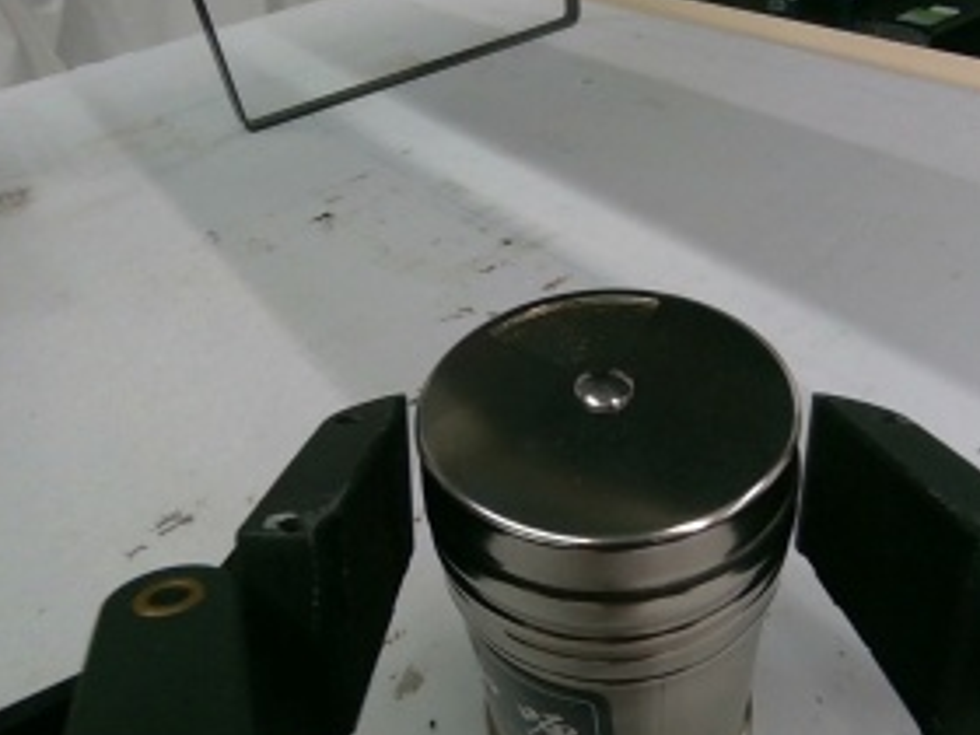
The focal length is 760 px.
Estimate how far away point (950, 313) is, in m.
0.209
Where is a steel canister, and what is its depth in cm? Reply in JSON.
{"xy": [607, 421], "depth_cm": 7.1}
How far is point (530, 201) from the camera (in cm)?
28.2
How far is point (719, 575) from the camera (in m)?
0.066
